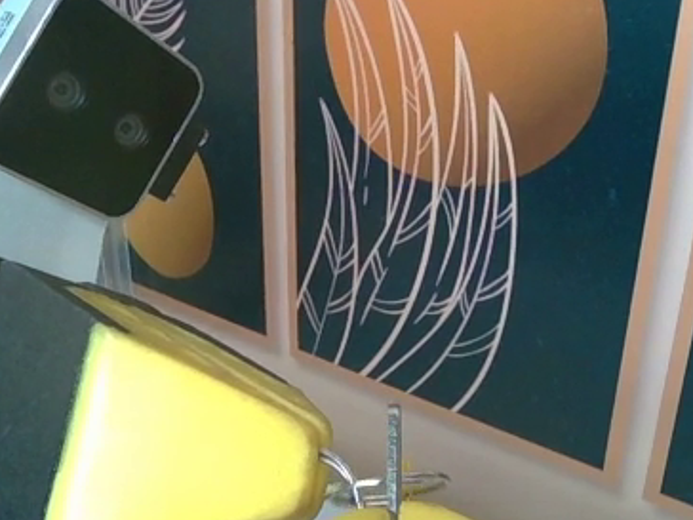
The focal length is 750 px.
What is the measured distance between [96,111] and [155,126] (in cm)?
1.5

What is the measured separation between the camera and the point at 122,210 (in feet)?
0.612

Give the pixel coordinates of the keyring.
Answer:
(431, 479)

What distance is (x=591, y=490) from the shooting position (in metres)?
0.569

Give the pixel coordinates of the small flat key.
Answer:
(393,454)

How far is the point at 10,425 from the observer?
0.121m

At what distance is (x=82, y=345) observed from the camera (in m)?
0.115

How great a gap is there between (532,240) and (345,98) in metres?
0.192

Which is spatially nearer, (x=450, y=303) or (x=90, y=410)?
(x=90, y=410)

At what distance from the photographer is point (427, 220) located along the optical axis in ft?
1.952

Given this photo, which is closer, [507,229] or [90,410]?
[90,410]

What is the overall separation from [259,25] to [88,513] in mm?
590

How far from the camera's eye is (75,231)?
186 mm

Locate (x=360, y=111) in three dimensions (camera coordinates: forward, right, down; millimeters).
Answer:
(605, 12, -119)

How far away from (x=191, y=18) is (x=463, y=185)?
0.312 metres

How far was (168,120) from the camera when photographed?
0.186m

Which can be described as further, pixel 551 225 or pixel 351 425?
pixel 351 425

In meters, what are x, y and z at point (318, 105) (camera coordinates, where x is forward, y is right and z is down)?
(0.631, -0.022, -0.128)

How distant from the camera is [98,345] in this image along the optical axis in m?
0.113
